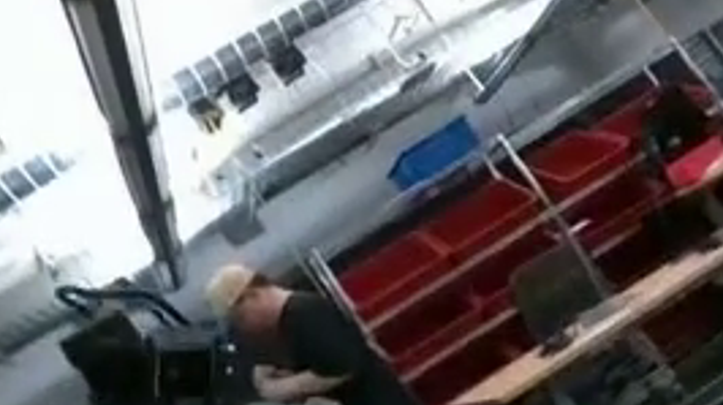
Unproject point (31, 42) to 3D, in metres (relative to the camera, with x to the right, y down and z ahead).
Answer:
(-1.387, -0.678, 3.592)

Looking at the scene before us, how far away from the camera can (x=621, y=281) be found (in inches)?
161.44

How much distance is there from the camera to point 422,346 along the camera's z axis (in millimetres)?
4273

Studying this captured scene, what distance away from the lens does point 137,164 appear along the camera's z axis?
3.99 m

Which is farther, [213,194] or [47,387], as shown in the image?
[213,194]

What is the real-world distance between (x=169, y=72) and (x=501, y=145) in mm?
1749

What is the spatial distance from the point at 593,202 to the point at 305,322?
1.97 m

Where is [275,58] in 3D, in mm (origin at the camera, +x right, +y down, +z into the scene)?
(-471, -756, 4740)

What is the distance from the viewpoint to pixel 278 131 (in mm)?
5013

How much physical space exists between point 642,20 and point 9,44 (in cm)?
349.7

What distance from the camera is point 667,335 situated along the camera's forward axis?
12.658 ft

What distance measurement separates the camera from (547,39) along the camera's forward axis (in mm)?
5355

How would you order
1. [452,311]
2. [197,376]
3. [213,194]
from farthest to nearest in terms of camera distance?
[213,194], [452,311], [197,376]

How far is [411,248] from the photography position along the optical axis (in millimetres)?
4611

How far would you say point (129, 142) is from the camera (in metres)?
3.80

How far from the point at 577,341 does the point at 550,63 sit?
7.539 ft

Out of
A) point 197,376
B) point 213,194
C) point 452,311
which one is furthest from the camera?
point 213,194

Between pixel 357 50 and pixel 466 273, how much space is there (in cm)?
146.7

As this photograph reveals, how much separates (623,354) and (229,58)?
7.463ft

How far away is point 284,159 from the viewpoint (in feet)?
16.61

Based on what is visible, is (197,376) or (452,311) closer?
(197,376)

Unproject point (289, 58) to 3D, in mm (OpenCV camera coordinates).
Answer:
(-409, -773, 4863)
